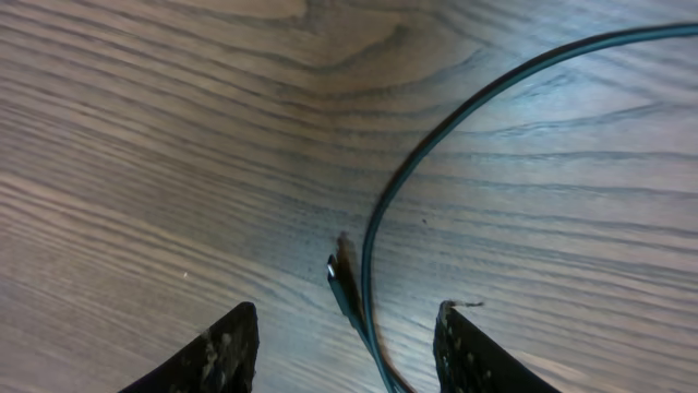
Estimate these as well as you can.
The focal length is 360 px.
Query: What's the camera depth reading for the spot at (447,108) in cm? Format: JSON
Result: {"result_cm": 14}
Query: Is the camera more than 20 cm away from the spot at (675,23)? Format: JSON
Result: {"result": false}
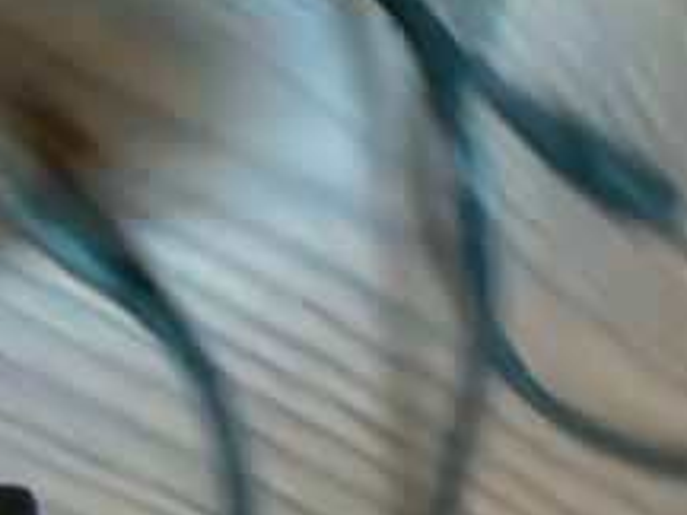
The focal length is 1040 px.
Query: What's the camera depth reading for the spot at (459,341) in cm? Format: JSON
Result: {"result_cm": 20}
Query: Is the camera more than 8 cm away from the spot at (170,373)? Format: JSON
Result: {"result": true}
